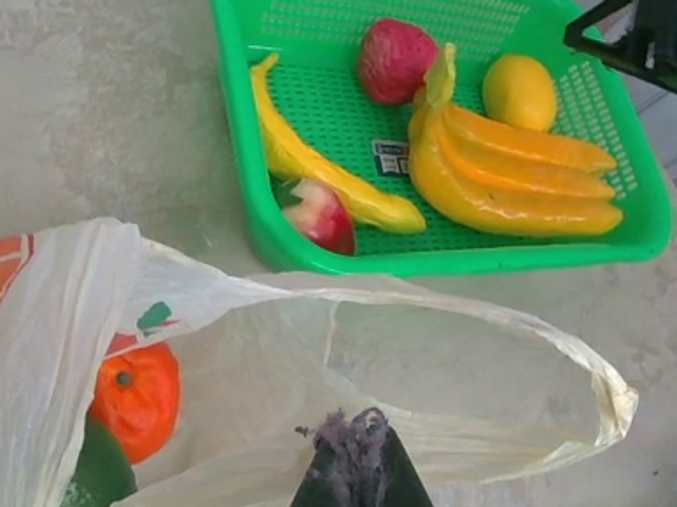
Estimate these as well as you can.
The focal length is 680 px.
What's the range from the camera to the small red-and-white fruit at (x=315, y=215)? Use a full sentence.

From the lens, the small red-and-white fruit at (x=315, y=215) is about 17.7 in away.

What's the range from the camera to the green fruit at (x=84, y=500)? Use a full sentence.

From the lens, the green fruit at (x=84, y=500) is about 11.4 in away.

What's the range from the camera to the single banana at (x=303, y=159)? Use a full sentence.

From the lens, the single banana at (x=303, y=159) is about 18.8 in away.

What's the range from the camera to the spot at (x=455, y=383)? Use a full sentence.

From the lens, the spot at (x=455, y=383) is about 20.4 in away.

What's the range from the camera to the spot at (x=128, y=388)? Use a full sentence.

From the lens, the spot at (x=128, y=388) is about 13.7 in away.

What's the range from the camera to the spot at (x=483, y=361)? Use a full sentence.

From the lens, the spot at (x=483, y=361) is about 21.2 in away.

